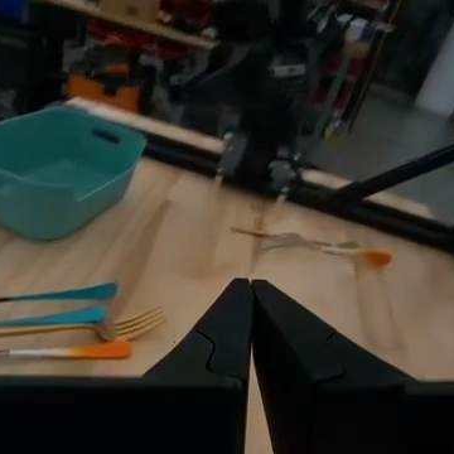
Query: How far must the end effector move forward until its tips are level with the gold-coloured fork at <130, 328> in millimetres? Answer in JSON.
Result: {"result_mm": 224}
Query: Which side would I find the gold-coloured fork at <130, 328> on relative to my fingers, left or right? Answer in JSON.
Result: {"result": "left"}
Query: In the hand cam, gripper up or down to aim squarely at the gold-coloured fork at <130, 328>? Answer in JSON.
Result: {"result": "down"}
